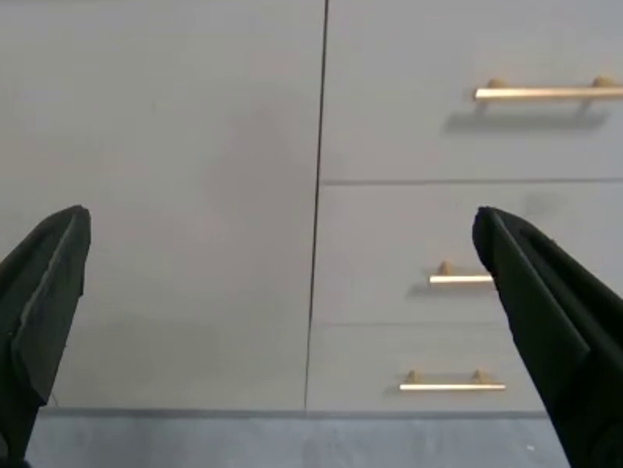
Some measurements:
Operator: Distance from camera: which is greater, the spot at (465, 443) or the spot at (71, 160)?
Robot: Probably the spot at (465, 443).
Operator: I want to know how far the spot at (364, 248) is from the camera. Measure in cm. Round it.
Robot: Depth: 56 cm.
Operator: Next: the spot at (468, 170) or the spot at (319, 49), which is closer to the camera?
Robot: Pretty sure it's the spot at (319, 49).
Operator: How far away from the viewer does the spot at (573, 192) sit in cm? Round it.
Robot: The camera is 54 cm from the spot at (573, 192).
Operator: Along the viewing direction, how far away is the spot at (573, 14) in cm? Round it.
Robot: 42 cm from the camera.
